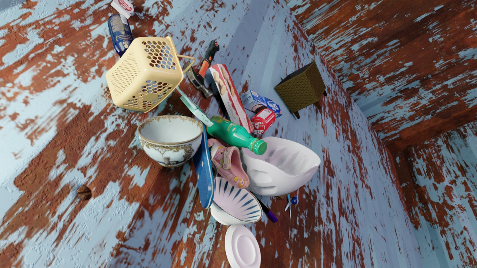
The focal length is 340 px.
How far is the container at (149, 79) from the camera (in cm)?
85.4
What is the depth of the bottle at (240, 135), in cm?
103.5
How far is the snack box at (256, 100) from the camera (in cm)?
144.4
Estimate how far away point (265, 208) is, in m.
1.134
